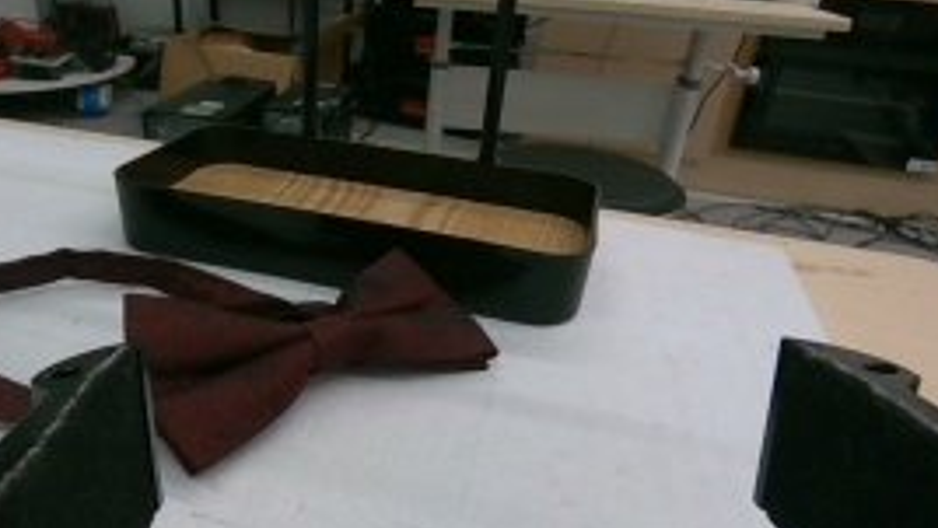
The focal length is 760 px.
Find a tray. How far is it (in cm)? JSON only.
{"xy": [435, 204], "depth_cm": 36.5}
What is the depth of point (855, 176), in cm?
229.2
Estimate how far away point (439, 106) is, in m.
1.80
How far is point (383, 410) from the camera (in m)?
0.24
